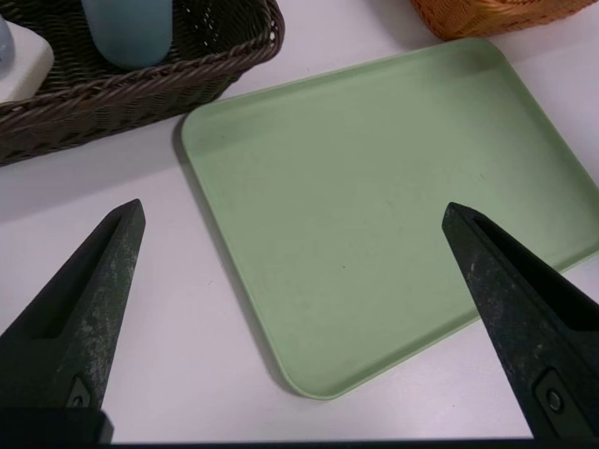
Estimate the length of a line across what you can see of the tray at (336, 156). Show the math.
Physical size ≈ 27.0 cm
Edges: (327, 74), (465, 324)
Size in pixels = √((465 - 327)² + (324 - 74)²) = 286 px
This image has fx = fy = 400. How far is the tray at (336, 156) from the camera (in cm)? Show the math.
Depth = focal length × physical size / size in pixels = 400 × 27.0 / 286 = 37.8 cm
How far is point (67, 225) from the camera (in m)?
0.319
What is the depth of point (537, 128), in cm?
43.8
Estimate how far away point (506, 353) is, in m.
0.094
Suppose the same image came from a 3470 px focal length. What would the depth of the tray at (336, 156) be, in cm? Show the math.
Depth = focal length × physical size / size in pixels = 3470 × 27.0 / 286 = 327.6 cm
